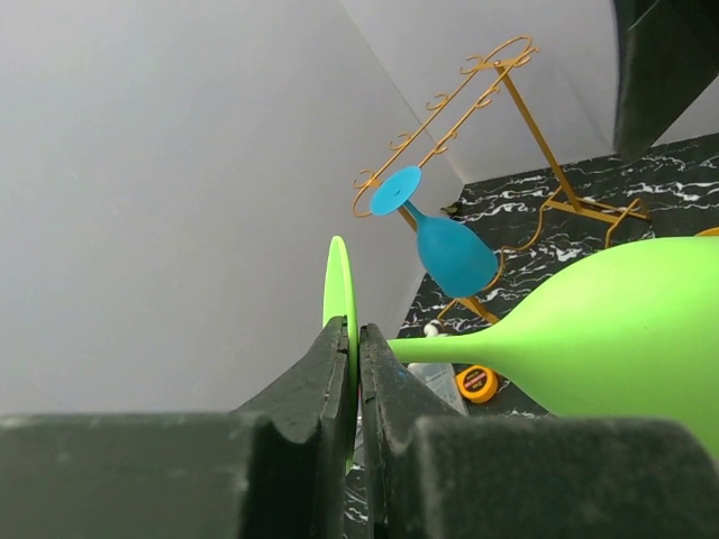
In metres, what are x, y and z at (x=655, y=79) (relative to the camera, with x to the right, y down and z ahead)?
(0.148, -0.095, 0.240)

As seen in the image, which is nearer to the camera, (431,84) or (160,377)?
(160,377)

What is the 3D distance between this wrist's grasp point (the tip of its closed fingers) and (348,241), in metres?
0.73

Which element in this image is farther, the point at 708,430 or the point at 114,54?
the point at 114,54

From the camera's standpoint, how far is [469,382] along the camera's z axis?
2.417 feet

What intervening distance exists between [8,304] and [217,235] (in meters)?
0.27

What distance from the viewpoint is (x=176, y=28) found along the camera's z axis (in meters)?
0.68

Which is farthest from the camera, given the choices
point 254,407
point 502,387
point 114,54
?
point 502,387

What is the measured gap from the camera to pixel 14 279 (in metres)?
0.53

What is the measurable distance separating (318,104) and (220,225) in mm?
294

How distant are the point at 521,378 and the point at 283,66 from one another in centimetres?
76.2

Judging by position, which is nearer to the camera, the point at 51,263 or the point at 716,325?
the point at 716,325

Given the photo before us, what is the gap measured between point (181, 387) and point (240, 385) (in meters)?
0.09

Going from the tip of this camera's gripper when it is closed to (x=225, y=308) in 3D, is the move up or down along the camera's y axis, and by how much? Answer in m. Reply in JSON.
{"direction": "down", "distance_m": 0.037}

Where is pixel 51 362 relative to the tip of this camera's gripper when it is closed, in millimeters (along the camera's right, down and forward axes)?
(-351, 87, 401)

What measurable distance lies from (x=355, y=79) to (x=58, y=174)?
0.55m

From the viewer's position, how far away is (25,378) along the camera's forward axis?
532 millimetres

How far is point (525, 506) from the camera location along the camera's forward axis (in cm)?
3.0

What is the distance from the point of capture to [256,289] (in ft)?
2.44

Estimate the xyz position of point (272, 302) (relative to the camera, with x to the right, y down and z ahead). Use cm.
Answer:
(-13.6, 5.2, 75.9)

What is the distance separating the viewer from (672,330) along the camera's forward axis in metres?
0.14

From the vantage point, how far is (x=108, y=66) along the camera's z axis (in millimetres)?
617

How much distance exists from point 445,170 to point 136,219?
68.3 centimetres

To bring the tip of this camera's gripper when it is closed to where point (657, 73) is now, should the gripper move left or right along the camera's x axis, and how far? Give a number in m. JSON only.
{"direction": "right", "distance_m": 0.150}

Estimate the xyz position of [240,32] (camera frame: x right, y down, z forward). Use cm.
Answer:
(-18.4, -36.8, 75.2)

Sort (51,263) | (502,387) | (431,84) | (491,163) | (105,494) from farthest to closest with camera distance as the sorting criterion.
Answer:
(491,163) > (431,84) > (502,387) > (51,263) > (105,494)

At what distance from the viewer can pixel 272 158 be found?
2.555 ft
